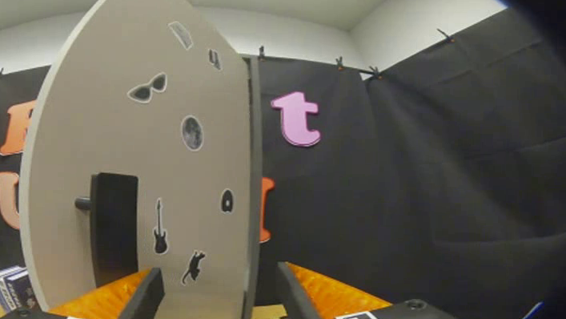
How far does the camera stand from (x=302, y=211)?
1.09 meters

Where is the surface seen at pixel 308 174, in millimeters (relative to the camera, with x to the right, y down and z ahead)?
(112, 71, 1132)

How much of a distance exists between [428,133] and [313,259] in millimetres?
858

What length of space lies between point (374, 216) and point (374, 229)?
0.243 ft

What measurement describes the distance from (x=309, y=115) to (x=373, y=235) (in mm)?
708

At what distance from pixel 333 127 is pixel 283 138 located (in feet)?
0.89

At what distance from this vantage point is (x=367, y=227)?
116.8cm

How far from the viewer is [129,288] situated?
0.353 feet

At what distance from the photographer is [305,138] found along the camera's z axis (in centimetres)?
116.8

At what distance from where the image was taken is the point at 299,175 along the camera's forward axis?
43.98 inches

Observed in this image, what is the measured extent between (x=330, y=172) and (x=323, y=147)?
0.13 m

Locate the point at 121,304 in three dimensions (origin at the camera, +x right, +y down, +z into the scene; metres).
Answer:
(-0.072, 0.079, 0.088)

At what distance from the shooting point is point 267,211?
1.03 meters

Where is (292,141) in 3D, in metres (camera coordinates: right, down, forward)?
(0.044, -0.090, 1.143)

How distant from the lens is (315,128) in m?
1.20

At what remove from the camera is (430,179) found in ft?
3.51

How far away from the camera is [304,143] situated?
3.811 feet

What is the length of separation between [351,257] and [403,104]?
895 mm
